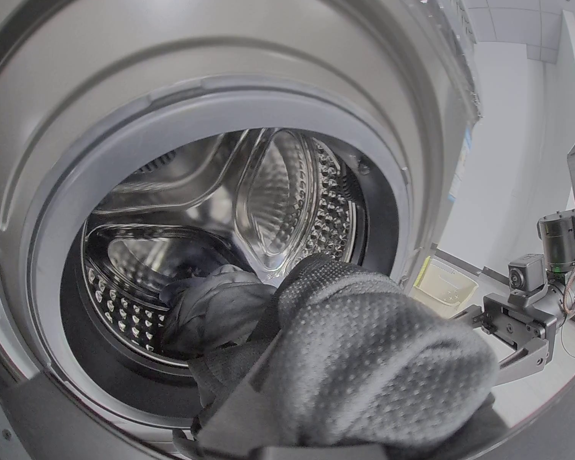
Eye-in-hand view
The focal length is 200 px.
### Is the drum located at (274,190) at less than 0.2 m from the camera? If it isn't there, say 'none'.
No

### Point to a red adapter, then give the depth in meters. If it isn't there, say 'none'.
none

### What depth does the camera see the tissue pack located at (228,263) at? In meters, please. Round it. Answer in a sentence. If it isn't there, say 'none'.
none

